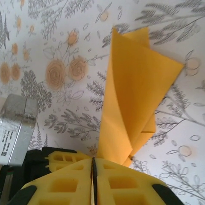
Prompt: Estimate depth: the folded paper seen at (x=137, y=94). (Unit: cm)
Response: About 15 centimeters.

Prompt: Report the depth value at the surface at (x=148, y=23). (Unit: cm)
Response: Roughly 15 centimeters.

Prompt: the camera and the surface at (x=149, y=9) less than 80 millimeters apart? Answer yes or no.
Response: no

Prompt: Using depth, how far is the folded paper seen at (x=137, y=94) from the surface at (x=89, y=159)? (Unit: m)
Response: It's about 0.08 meters.

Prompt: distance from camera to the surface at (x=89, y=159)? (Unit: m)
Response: About 0.09 meters from the camera.

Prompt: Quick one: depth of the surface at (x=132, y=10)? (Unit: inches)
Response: The surface at (x=132, y=10) sits about 6 inches away.

